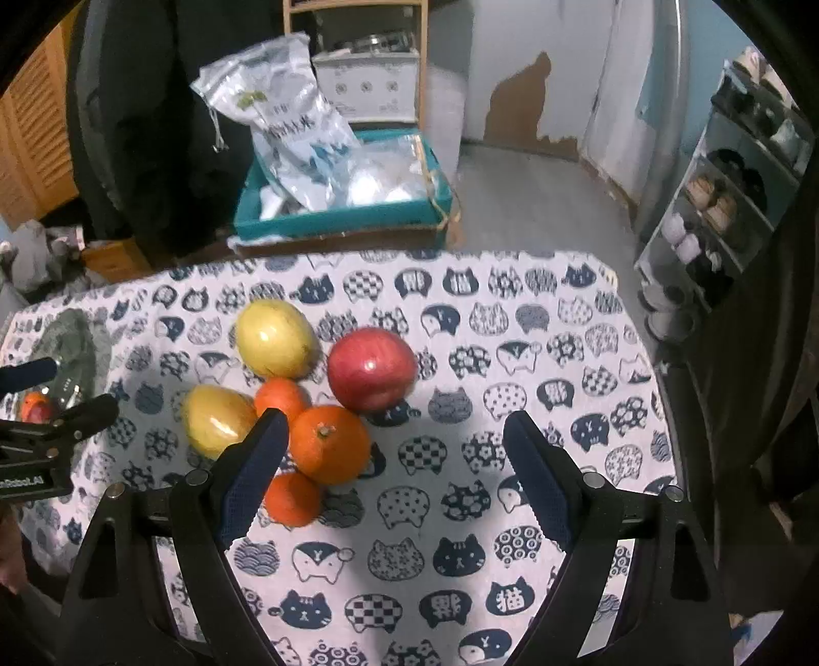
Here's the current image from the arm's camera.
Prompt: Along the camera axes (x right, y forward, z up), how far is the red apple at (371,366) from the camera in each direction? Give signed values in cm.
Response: (-1.8, 22.6, -2.5)

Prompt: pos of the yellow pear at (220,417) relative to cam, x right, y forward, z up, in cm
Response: (-13.4, 20.8, -6.5)

